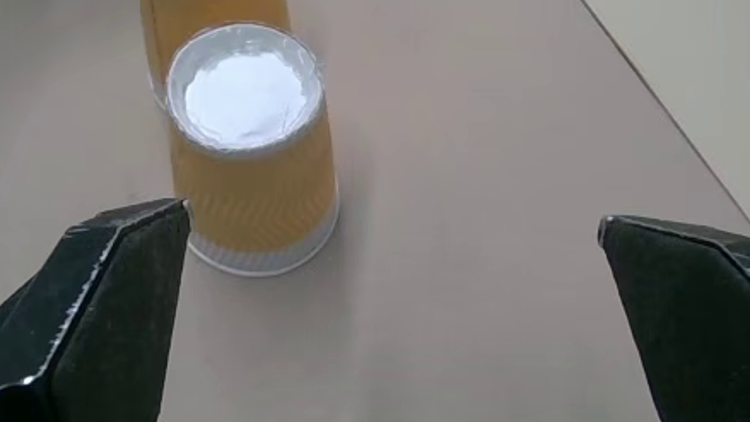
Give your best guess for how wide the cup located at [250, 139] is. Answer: About 5.2 centimeters.
